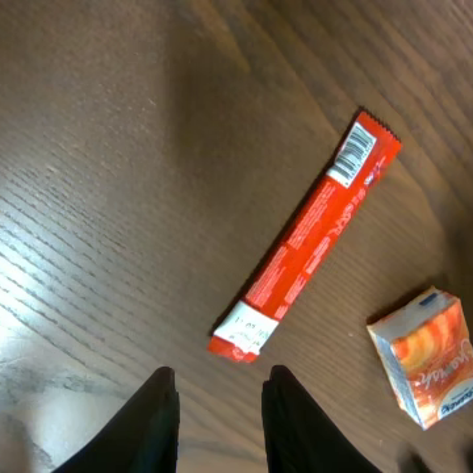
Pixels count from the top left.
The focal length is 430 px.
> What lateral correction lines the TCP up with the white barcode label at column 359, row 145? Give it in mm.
right 78 millimeters
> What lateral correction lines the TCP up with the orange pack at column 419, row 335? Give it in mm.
right 116 millimeters
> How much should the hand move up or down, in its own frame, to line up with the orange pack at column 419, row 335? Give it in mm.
down 83 millimeters
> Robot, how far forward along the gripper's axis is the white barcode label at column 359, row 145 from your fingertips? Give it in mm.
~157 millimeters
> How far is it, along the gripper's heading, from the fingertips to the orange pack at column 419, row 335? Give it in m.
~0.119 meters
